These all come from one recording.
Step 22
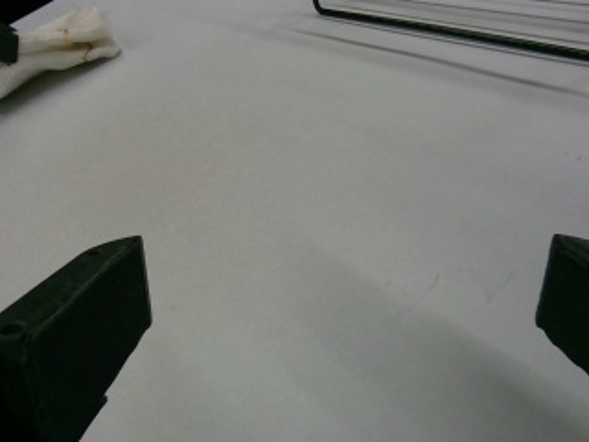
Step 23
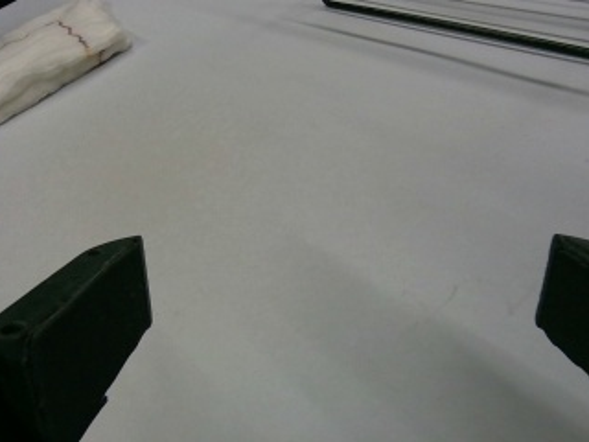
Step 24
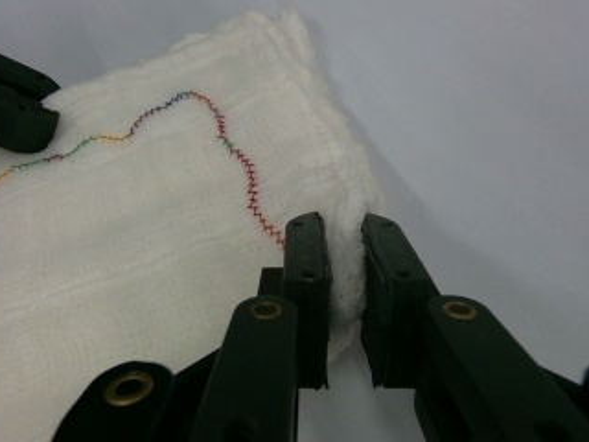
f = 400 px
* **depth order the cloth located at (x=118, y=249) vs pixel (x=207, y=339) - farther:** cloth located at (x=118, y=249)
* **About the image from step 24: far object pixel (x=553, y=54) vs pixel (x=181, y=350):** pixel (x=553, y=54)
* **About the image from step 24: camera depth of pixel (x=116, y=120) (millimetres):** 166
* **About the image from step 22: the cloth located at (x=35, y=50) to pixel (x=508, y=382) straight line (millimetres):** 414
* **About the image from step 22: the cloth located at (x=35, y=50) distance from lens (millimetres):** 346
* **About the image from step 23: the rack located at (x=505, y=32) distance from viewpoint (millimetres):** 217
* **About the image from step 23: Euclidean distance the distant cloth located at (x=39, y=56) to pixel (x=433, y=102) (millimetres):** 315
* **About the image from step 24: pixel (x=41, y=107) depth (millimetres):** 160
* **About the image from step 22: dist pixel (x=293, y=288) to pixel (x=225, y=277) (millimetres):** 32
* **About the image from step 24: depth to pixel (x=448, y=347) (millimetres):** 60
